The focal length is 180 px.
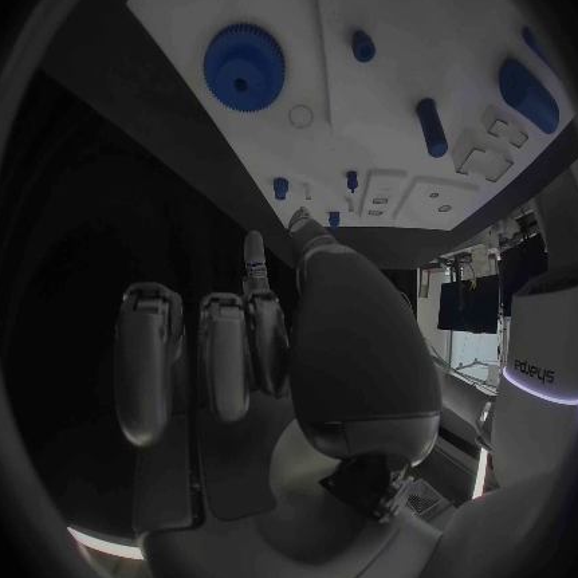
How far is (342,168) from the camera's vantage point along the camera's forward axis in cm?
20.2

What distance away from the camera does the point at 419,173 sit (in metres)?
0.17

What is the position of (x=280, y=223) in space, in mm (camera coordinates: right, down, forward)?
(-17, -112, 373)

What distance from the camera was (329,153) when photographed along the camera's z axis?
18.1 centimetres

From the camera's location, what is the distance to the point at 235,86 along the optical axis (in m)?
0.09

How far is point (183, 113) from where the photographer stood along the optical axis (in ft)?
0.41

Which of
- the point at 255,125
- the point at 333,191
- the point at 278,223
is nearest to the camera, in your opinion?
the point at 255,125

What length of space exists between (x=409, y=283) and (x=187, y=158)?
194.9cm

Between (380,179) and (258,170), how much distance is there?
0.16 meters

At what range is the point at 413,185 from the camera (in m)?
0.20

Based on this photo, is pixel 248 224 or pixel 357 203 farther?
pixel 248 224

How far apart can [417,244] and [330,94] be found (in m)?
0.44

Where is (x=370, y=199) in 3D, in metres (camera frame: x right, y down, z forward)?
(0.123, -0.107, 0.243)

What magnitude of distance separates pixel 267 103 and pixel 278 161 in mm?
86

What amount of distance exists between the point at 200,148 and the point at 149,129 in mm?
64

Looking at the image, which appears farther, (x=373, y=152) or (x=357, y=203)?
(x=357, y=203)

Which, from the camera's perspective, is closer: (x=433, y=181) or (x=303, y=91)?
(x=303, y=91)

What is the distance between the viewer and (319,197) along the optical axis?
27.1 centimetres

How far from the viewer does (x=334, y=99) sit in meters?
0.11

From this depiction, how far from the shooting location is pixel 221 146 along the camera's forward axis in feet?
0.58

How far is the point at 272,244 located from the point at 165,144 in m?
0.36

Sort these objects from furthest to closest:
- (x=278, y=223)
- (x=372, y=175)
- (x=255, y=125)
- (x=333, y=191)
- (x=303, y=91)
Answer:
1. (x=278, y=223)
2. (x=333, y=191)
3. (x=372, y=175)
4. (x=255, y=125)
5. (x=303, y=91)

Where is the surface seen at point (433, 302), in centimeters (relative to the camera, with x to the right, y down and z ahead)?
(241.2, 19.8, 244.9)
